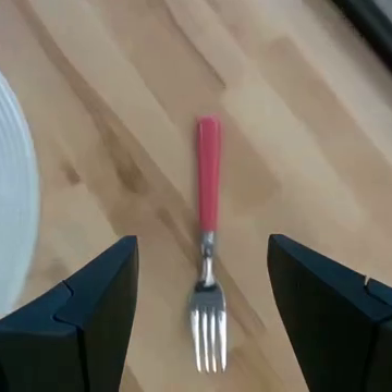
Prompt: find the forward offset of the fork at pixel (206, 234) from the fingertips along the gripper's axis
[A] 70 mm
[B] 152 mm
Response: B

